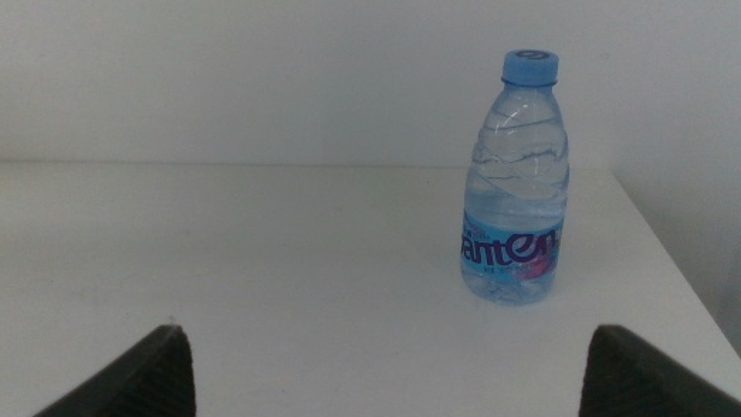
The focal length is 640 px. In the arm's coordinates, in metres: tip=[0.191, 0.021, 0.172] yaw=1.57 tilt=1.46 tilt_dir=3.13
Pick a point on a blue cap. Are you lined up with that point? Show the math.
Blue cap: at (530, 65)
Spot straight below the gripper: below the image
Error right in the image ≈ 0.097 m
Error up in the image ≈ 0.283 m
Image right, in the arm's axes = (cos(yaw), sin(yaw)) = (cos(1.57), sin(1.57)) = (0.001, 1.000)
Image up, in the arm's axes = (-sin(yaw), cos(yaw)) = (-1.000, 0.001)
Move = error right × image right + error up × image up = 0.097 × (0.001, 1.000) + 0.283 × (-1.000, 0.001) = (-0.283, 0.097) m
Goal = tip + move = (0.191, 0.021) + (-0.283, 0.097) = (-0.092, 0.118) m
Length of the move = √((-0.283)² + 0.097²) = 0.299 m
Lined up (within 0.02 m)? 0.299 ≥ 0.02, so no
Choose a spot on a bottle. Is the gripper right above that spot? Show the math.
Bottle: at (517, 180)
Spot straight below the gripper: below the image
Error right in the image ≈ 0.098 m
Error up in the image ≈ 0.276 m
Image right, in the arm's axes = (cos(yaw), sin(yaw)) = (cos(1.57), sin(1.57)) = (0.001, 1.000)
Image up, in the arm's axes = (-sin(yaw), cos(yaw)) = (-1.000, 0.001)
Move = error right × image right + error up × image up = 0.098 × (0.001, 1.000) + 0.276 × (-1.000, 0.001) = (-0.276, 0.098) m
Goal = tip + move = (0.191, 0.021) + (-0.276, 0.098) = (-0.085, 0.119) m
Length of the move = √((-0.276)² + 0.098²) = 0.293 m
Lined up (within 0.02 m)? 0.293 ≥ 0.02, so no
